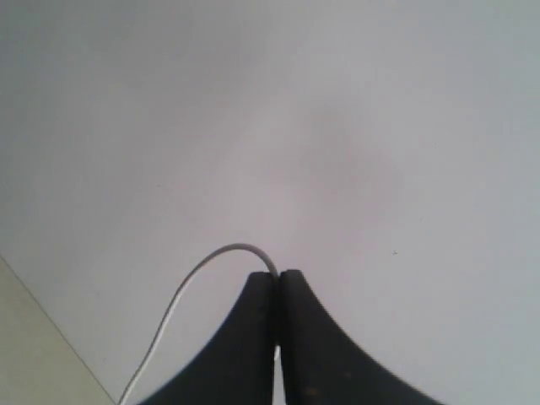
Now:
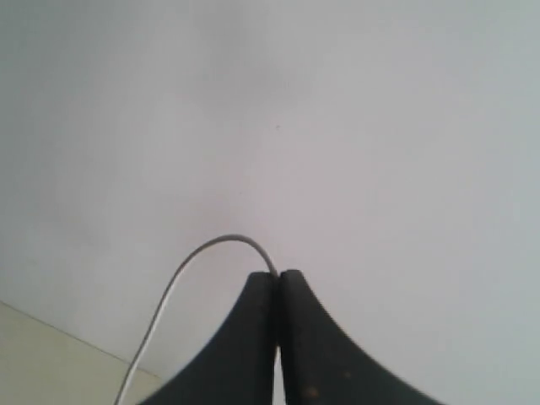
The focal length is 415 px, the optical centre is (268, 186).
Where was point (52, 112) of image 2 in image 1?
[177, 165]
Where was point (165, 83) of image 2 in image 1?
[294, 176]
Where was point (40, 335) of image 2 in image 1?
[68, 370]
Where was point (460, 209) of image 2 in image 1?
out of view
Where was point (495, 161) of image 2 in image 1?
out of view
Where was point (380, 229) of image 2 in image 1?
out of view
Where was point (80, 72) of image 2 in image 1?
[218, 139]
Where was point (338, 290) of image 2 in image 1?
out of view
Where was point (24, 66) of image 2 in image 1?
[170, 118]
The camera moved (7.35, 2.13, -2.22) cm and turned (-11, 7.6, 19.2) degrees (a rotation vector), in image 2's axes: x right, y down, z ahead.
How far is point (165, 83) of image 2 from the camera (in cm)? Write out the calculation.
In image 1: (294, 176)
Lens distortion: small
With the camera's turn undone = (294, 176) rotated by (11, -7.6, -19.2) degrees = (221, 97)
Shift in x = 221 − 165 = 56 px
Pixels from centre = 221 − 268 = -47 px
Depth = (focal length × move right − pixels from centre × move ahead) / shift = (415 × 7.35 − (-47) × (-2.22)) / 56 = (3050.25 − 104.34) / 56 = 2945.91 / 56 = 52.6 cm
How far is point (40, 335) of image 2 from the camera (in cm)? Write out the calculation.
In image 1: (68, 370)
Lens distortion: small
With the camera's turn undone = (68, 370) rotated by (11, -7.6, -19.2) degrees = (75, 353)
Shift in x = 75 − 40 = 35 px
Pixels from centre = 75 − 268 = -193 px
Depth = (focal length × move right − pixels from centre × move ahead) / shift = (415 × 7.35 − (-193) × (-2.22)) / 35 = (3050.25 − 428.46) / 35 = 2621.79 / 35 = 74.9 cm
